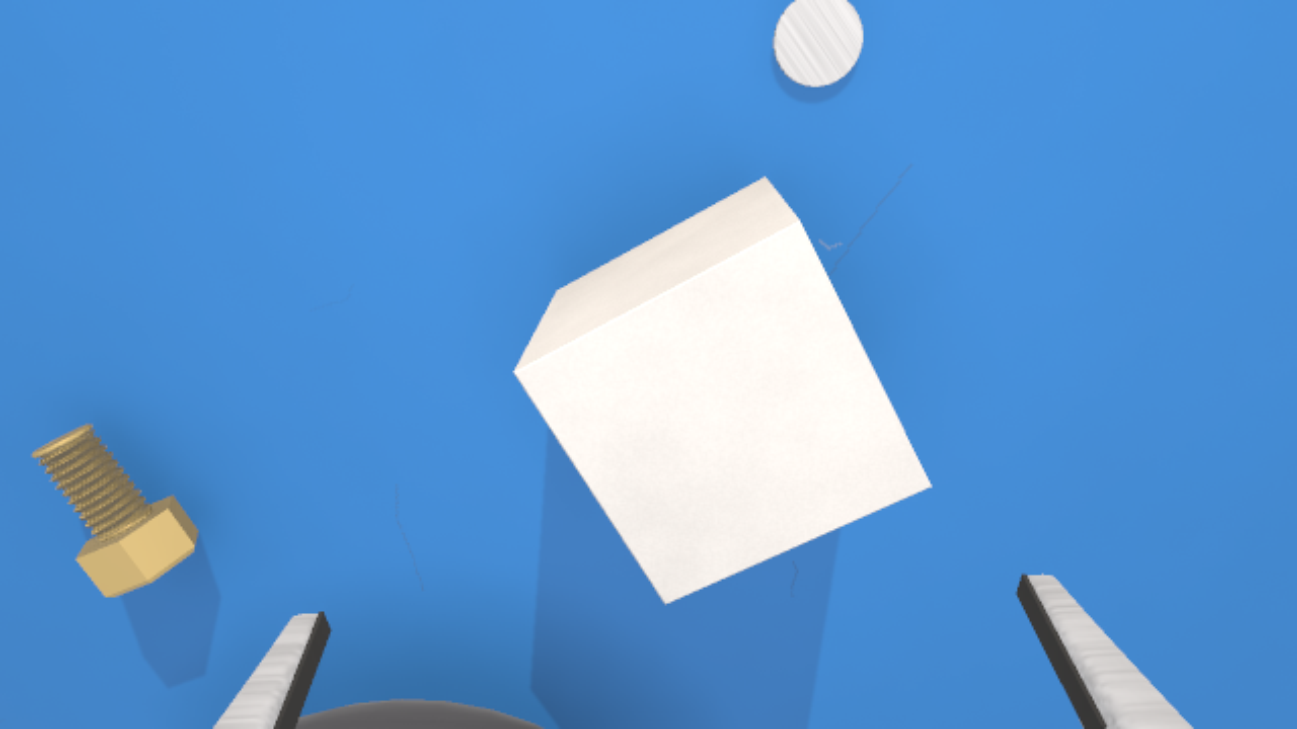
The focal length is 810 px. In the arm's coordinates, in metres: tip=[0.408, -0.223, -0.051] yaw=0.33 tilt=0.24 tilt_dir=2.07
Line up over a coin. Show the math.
Coin: at (817, 41)
Going straight down, the gripper lands at: (672, 481)
Gap right in the image ≈ 0.037 m
Gap up in the image ≈ 0.081 m
Image right, in the arm's axes = (cos(yaw), sin(yaw)) = (cos(0.33), sin(0.33)) = (0.946, 0.324)
Image up, in the arm's axes = (-sin(yaw), cos(yaw)) = (-0.324, 0.946)
Move = gap right × image right + gap up × image up = 0.037 × (0.946, 0.324) + 0.081 × (-0.324, 0.946) = (0.009, 0.089) m
Goal = tip + move = (0.408, -0.223) + (0.009, 0.089) = (0.417, -0.134) m
Length of the move = √(0.009² + 0.089²) = 0.089 m
Lined up before moving (within 0.02 m)? 0.089 ≥ 0.02, so no
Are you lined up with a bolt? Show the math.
Bolt: at (116, 515)
Going straight down, the gripper lands at: (672, 481)
Gap right in the image ≈ -0.155 m
Gap up in the image ≈ -0.028 m
Image right, in the arm's axes = (cos(yaw), sin(yaw)) = (cos(0.33), sin(0.33)) = (0.946, 0.324)
Image up, in the arm's axes = (-sin(yaw), cos(yaw)) = (-0.324, 0.946)
Move = gap right × image right + gap up × image up = -0.155 × (0.946, 0.324) + (-0.028) × (-0.324, 0.946) = (-0.138, -0.077) m
Goal = tip + move = (0.408, -0.223) + (-0.138, -0.077) = (0.270, -0.300) m
Length of the move = √((-0.138)² + (-0.077)²) = 0.158 m
Lined up (within 0.02 m)? 0.158 ≥ 0.02, so no
